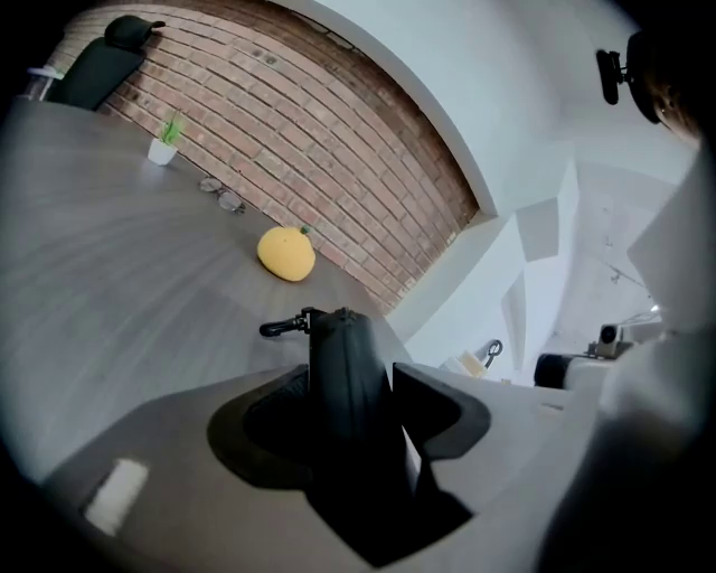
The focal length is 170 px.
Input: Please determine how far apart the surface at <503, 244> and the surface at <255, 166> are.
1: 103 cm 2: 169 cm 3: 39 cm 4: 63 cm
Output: 1
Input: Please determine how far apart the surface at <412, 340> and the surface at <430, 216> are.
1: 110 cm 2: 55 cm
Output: 2
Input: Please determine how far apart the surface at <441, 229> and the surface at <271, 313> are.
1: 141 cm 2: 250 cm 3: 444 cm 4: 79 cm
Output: 4
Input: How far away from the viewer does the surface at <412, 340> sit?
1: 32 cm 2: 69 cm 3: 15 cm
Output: 2
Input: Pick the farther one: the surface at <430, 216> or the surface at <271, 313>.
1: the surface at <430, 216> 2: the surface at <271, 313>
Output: 1
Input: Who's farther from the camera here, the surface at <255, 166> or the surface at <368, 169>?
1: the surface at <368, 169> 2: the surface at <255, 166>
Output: 1
